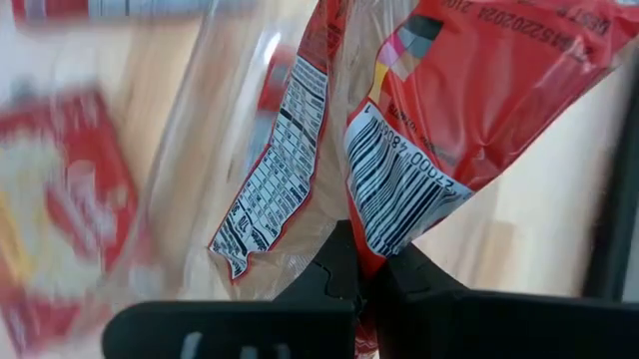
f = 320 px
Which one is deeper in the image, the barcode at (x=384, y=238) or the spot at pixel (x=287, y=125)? The spot at pixel (x=287, y=125) is deeper.
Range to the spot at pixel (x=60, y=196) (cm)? 21.2 cm.
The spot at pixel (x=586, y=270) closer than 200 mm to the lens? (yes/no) no
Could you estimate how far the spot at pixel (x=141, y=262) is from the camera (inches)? Approximately 8.5 in.
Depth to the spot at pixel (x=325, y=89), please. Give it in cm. About 11.4 cm from the camera.
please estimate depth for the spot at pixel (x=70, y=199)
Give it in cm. Approximately 21.3 cm.
